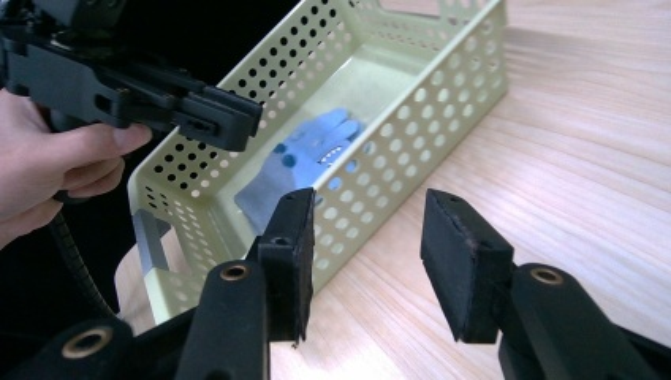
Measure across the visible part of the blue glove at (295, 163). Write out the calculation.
Physical size ≈ 13.4 cm
Edge pixels: (246, 213), (348, 111)
Size in pixels = √((348 − 246)² + (213 − 111)²) = 144 px
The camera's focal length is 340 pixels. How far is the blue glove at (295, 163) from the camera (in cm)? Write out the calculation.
Distance = focal length × physical size / size in pixels = 340 × 13.4 / 144 = 31.6 cm
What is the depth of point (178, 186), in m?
0.359
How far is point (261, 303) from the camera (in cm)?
6.1
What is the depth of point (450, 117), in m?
0.237
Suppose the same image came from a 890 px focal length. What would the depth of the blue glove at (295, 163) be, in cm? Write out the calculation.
Distance = focal length × physical size / size in pixels = 890 × 13.4 / 144 = 82.8 cm
